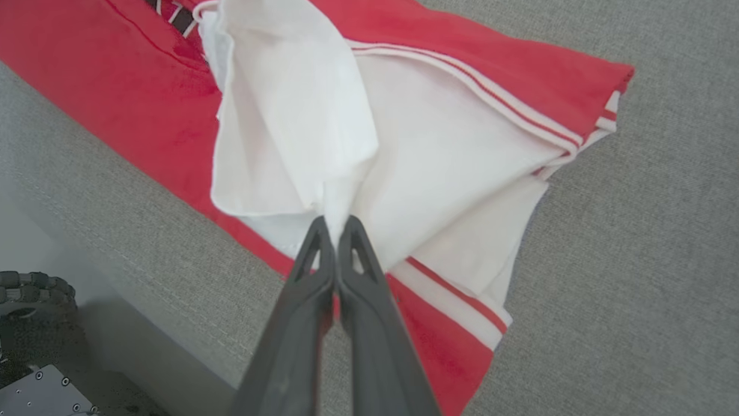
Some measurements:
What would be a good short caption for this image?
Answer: Gripper pinching a red and white garment
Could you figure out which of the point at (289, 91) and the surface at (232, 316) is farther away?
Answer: surface at (232, 316)
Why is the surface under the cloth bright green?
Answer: The surface under the cloth is actually grey, not bright green.
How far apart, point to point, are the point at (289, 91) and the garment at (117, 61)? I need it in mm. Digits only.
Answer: 128
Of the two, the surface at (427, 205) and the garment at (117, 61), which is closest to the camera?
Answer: surface at (427, 205)
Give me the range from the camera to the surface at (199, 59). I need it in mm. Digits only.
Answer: 180
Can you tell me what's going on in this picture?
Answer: A dark two-fingered gripper is pinching the white part of a crumpled red and white garment lying on a grey fabric-like surface.
